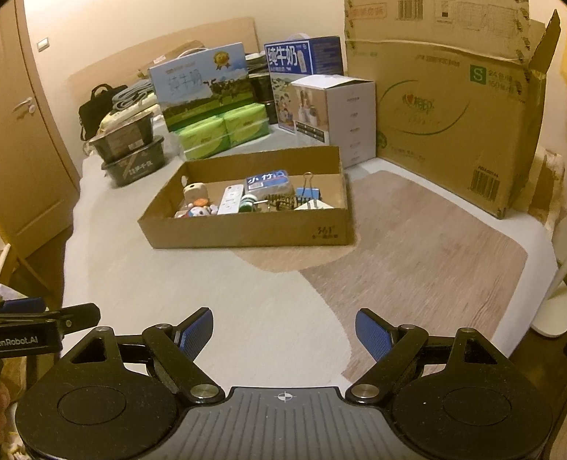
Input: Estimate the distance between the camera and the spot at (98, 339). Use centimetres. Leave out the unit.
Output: 7.0
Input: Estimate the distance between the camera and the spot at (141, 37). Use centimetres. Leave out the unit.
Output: 124.2
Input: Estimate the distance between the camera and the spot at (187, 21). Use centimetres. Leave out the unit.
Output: 134.2
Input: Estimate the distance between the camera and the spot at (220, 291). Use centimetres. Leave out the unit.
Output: 35.3
